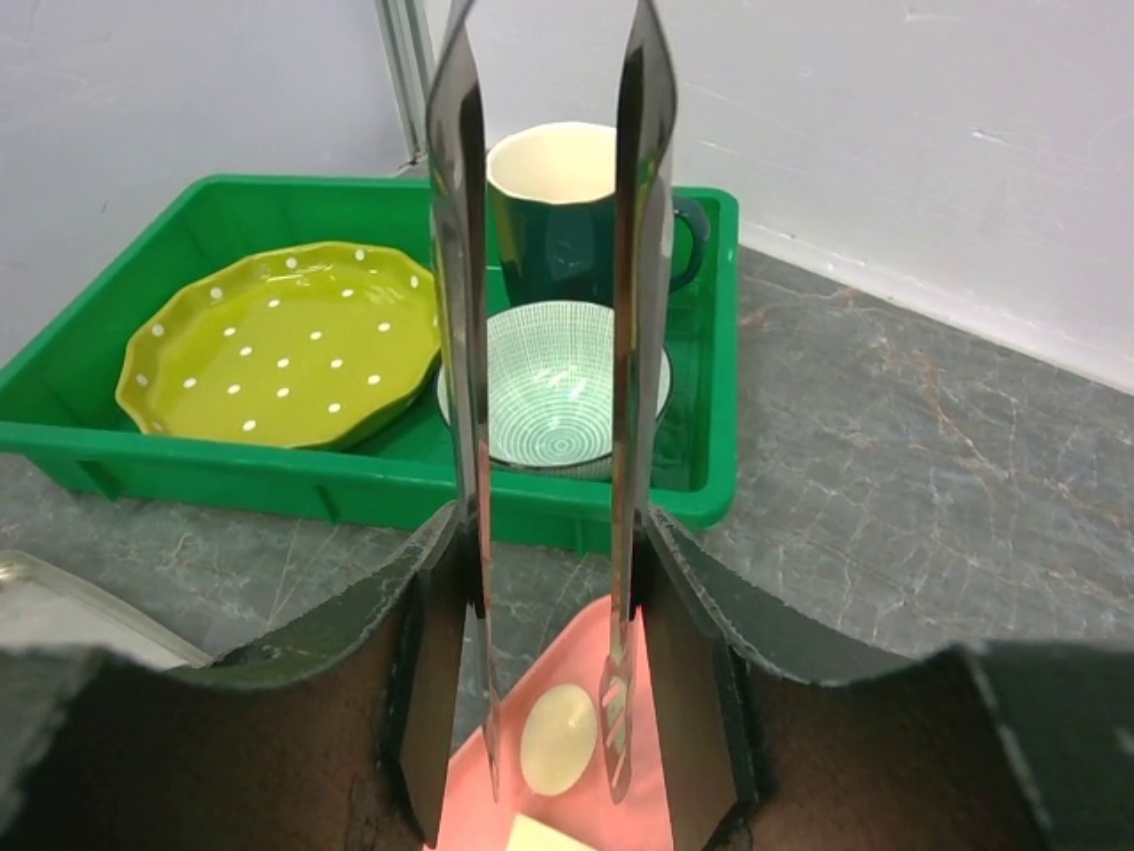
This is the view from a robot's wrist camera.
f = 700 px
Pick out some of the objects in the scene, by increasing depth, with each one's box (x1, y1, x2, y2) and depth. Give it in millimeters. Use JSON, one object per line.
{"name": "pink plate", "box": [438, 597, 673, 851], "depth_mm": 254}
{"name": "metallic gray object", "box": [0, 550, 211, 670], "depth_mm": 328}
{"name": "white bowl", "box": [487, 300, 672, 479], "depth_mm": 364}
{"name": "dark green mug", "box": [487, 122, 711, 307], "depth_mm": 365}
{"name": "green plastic bin", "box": [0, 176, 739, 551], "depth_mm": 374}
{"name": "yellow polka dot plate", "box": [115, 241, 439, 449], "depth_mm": 429}

